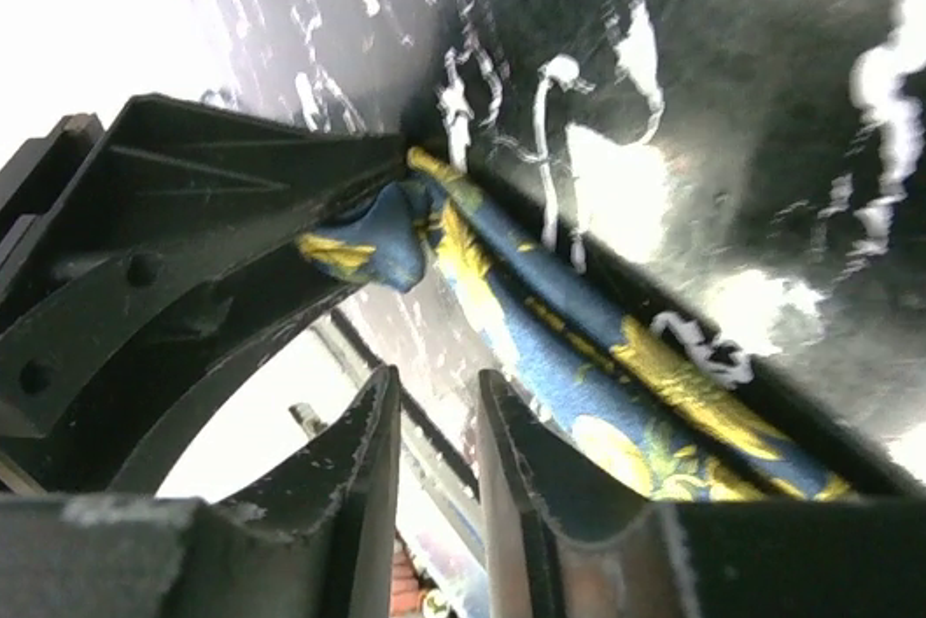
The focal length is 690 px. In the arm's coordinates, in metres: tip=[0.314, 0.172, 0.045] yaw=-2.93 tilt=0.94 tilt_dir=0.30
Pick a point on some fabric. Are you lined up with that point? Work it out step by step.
Fabric: at (632, 401)
Where the gripper would land if lowered straight down: (553, 304)
Error right in the image: about 0.028 m
Error up in the image: about -0.001 m
Image right, in the arm's axes = (cos(yaw), sin(yaw)) = (cos(-2.93), sin(-2.93)) = (-0.978, -0.210)
Image up, in the arm's axes = (-sin(yaw), cos(yaw)) = (0.210, -0.978)
Move = error right * image right + error up * image up = 0.028 * (-0.978, -0.210) + (-0.001) * (0.210, -0.978) = (-0.028, -0.005) m
Goal = tip + move = (0.314, 0.172) + (-0.028, -0.005) = (0.286, 0.167) m
Distance to move = sqrt((-0.028)^2 + (-0.005)^2) = 0.028 m
Lined up (within 0.02 m)? 0.028 >= 0.02, so no
